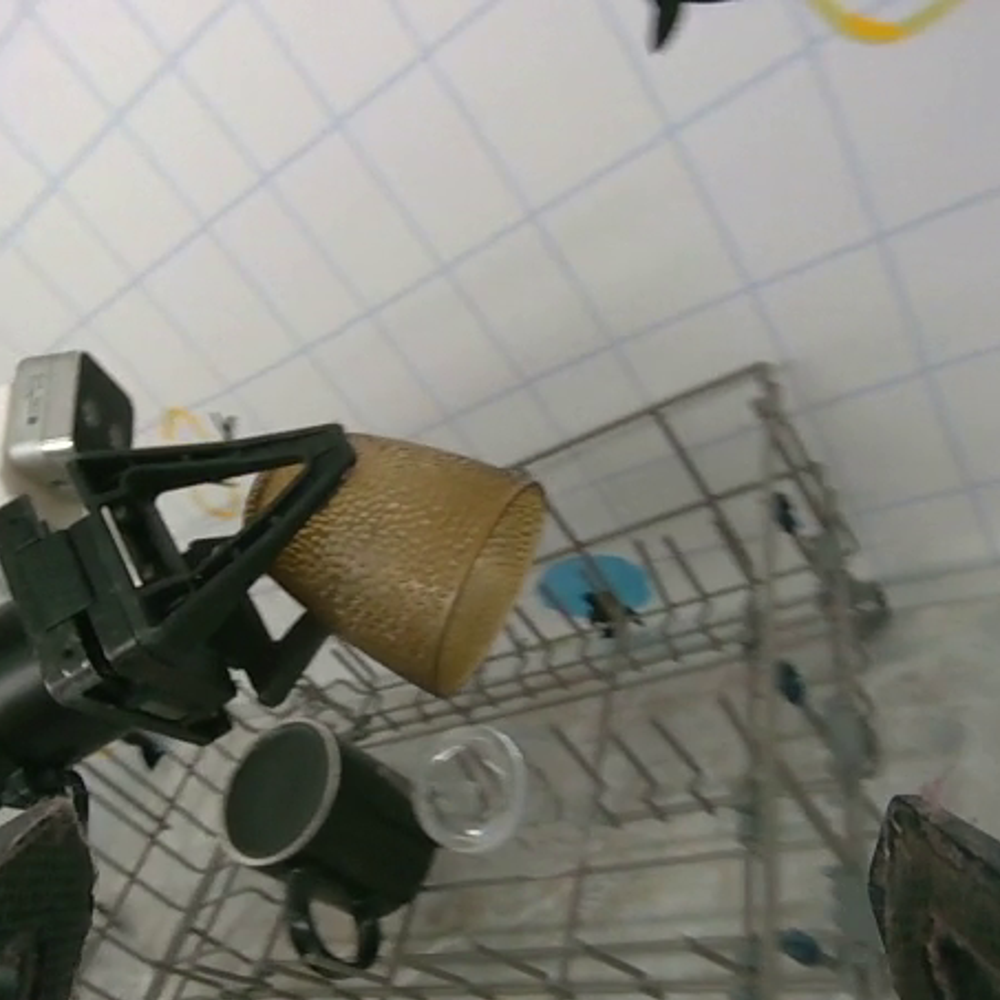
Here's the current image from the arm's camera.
| lateral correction for the black mug at (316, 815) | left |
| claw tip to the dish rack at (685, 917) distance (centimeters) | 37 |
| TCP to the black mug at (316, 815) along tool axis (centimeters) | 25 |
